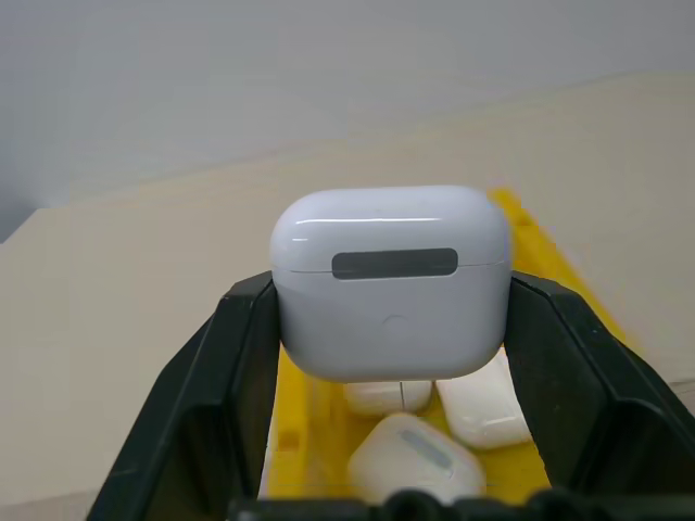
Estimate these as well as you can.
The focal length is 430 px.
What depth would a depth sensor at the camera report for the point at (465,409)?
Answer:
17cm
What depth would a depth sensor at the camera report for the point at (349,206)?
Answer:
8cm
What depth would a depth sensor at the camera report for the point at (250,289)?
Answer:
8cm
